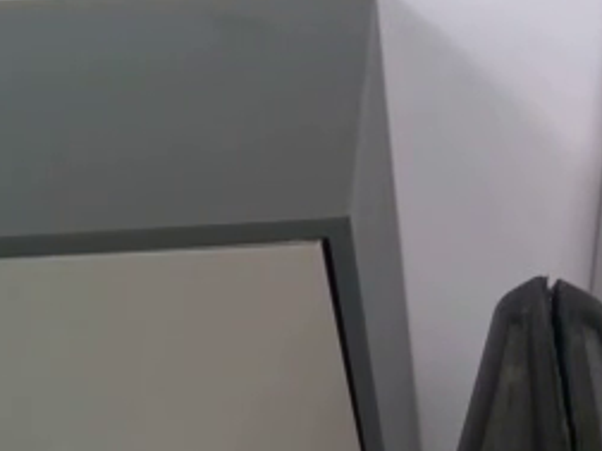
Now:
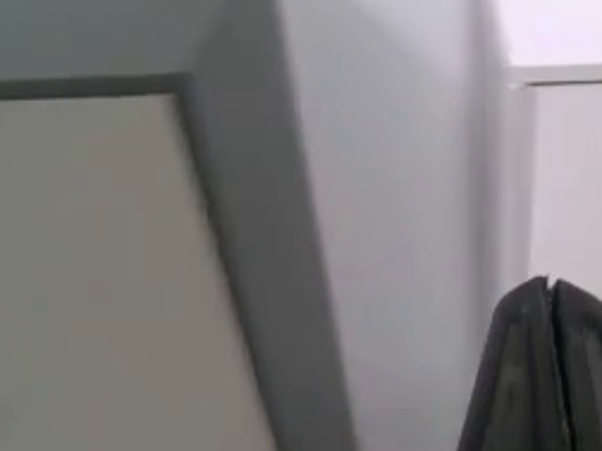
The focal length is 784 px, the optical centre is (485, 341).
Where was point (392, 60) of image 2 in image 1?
[513, 130]
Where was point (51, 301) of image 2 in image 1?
out of view
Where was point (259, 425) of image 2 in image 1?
out of view
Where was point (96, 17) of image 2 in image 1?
[205, 124]
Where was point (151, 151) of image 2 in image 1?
[288, 309]
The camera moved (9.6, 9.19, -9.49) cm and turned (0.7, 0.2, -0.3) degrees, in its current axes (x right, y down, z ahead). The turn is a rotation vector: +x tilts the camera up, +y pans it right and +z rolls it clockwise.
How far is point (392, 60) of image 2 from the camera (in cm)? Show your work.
In image 1: (513, 130)
Lens distortion: small
With the camera's turn undone = (513, 130) rotated by (-0.7, -0.2, 0.3) degrees = (511, 140)
Disparity in x = 511 − 392 = 119 px
Pixels from centre = 511 − 485 = 26 px
Depth = (focal length × move right − pixels from centre × move ahead) / disparity = (784 × 9.6 − 26 × (-9.49)) / 119 = (7526.4 − (-246.74)) / 119 = 7773.14 / 119 = 65.3 cm
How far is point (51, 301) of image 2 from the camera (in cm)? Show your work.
In image 1: out of view, so can't triangulate
Estimated depth ≈ 47.9 cm
